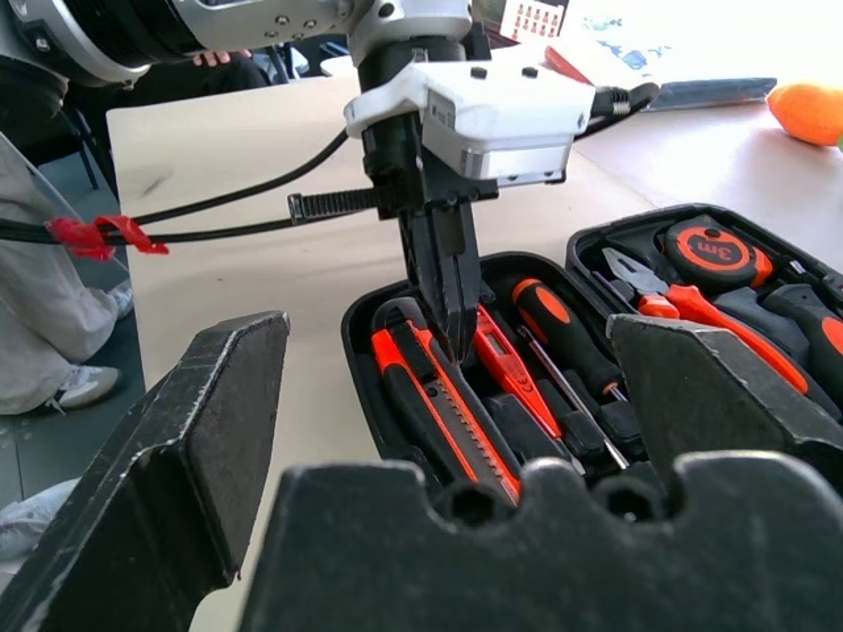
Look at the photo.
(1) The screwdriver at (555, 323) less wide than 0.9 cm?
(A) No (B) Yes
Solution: (A)
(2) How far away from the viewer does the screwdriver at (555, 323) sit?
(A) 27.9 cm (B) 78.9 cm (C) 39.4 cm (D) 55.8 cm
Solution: (A)
